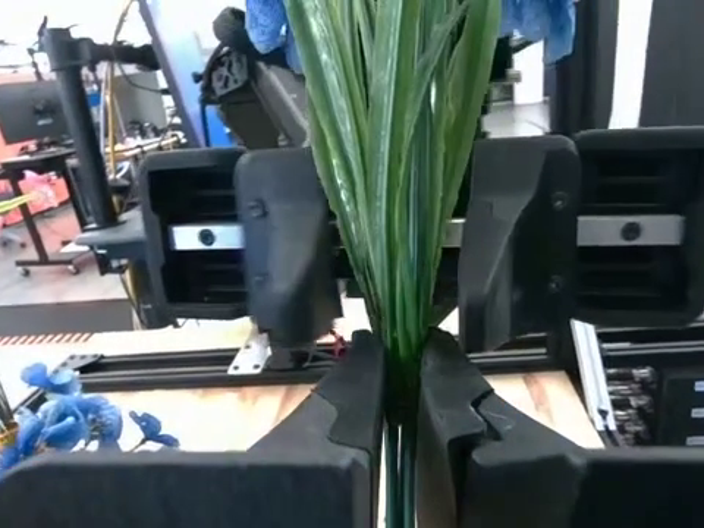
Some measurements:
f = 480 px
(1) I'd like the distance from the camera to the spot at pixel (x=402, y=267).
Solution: 0.10 m.
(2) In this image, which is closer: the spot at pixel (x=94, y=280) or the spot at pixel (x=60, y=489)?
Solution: The spot at pixel (x=60, y=489).
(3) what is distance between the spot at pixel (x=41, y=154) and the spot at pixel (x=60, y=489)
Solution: 4.52 m.
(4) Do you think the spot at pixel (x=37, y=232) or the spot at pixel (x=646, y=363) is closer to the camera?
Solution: The spot at pixel (x=646, y=363).
